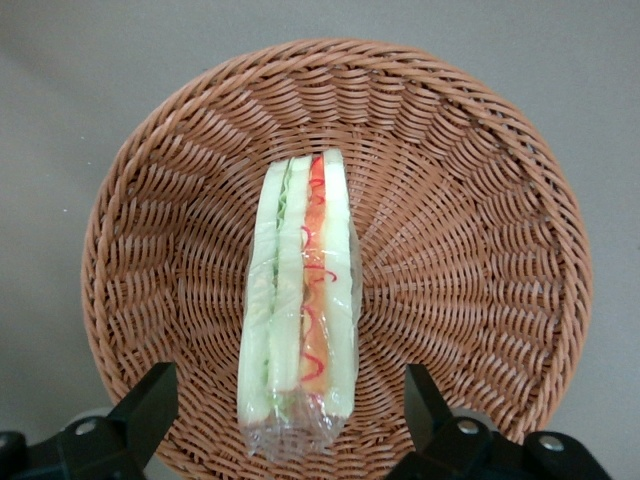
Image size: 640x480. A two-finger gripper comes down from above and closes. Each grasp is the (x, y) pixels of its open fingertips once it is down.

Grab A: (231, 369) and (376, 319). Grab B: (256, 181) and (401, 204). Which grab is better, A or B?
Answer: A

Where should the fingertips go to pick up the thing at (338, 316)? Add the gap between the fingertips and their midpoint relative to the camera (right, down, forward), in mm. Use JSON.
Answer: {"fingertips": [[211, 326], [390, 308]], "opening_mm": 83, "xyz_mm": [-10, 33, 177]}

